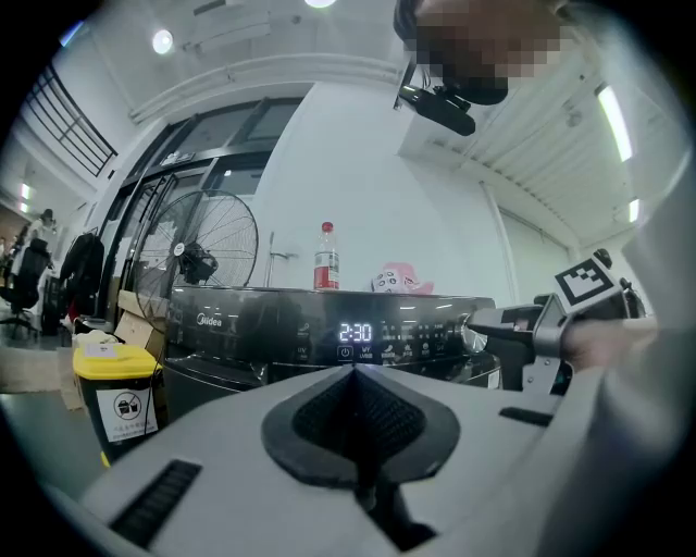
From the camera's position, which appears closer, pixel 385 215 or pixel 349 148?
pixel 385 215

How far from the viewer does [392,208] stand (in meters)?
1.18

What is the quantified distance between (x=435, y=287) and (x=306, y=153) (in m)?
1.53

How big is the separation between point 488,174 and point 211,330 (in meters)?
2.61

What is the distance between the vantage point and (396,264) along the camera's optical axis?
57.3cm

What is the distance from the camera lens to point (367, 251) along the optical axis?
1073 mm

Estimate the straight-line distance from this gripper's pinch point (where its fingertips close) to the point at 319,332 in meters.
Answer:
0.09

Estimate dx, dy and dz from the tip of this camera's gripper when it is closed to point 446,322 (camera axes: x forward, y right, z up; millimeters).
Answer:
(96, 123, -4)

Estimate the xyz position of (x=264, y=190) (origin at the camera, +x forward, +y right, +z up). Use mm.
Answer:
(1063, -649, 676)

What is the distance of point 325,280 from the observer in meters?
0.39

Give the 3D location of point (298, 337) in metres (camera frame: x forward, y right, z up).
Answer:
(0.179, -0.061, -0.066)

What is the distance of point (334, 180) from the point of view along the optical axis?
3.836 ft

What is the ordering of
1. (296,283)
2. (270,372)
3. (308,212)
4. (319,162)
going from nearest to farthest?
(270,372) → (296,283) → (308,212) → (319,162)

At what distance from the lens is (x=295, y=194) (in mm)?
1096

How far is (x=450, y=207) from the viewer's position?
1292 mm

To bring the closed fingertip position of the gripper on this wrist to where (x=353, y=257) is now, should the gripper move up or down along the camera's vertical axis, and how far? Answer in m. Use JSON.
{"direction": "up", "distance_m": 0.206}

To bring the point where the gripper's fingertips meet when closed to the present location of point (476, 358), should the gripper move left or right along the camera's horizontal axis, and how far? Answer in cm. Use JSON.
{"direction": "right", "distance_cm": 17.6}

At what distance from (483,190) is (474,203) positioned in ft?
1.26

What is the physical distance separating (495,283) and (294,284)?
5.401ft

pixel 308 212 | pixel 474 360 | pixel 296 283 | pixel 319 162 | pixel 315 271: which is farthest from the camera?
pixel 319 162

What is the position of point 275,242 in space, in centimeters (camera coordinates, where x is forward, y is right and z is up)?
(99.5, -48.9, 25.2)

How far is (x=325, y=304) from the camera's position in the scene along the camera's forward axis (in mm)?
194

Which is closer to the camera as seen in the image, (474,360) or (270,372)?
(270,372)

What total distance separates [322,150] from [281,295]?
1583mm

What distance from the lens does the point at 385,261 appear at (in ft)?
3.53

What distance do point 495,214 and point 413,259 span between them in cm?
129.7

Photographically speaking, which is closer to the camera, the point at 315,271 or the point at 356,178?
the point at 315,271
